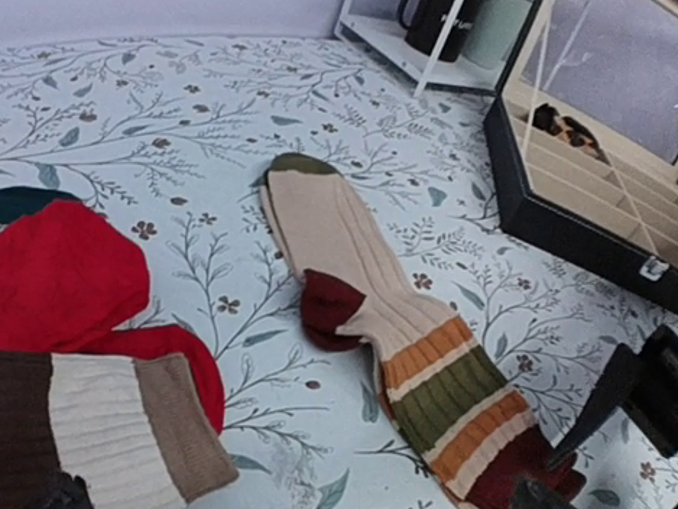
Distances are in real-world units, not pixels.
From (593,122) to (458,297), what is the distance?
0.430m

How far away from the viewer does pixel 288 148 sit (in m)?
0.428

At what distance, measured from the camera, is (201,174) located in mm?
363

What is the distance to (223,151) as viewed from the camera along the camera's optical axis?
15.55 inches

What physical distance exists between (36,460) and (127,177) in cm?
22.6

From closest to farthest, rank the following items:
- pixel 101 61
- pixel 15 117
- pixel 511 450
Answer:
pixel 511 450, pixel 15 117, pixel 101 61

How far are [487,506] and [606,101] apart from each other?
68.7cm

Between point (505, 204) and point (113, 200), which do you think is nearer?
point (113, 200)

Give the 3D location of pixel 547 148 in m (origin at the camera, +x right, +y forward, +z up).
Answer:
(0.249, 0.545, 0.126)

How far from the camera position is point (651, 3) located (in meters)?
0.526

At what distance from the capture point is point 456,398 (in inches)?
10.80

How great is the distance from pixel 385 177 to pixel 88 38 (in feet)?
1.250

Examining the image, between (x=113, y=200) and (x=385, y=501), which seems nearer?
(x=385, y=501)

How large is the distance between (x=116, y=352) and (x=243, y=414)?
2.83 inches

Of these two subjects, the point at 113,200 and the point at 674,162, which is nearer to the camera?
the point at 113,200

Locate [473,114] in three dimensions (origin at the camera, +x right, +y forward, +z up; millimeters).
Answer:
(185, 638, 189)

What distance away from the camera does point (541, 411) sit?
30.2 cm

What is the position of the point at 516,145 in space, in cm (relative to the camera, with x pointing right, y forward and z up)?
(18.7, 48.8, 11.4)

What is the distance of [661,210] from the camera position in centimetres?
56.7

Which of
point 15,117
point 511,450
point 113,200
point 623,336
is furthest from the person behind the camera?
point 623,336

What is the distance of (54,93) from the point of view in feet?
1.262

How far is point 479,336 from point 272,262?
0.498ft

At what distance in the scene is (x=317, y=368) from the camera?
273mm
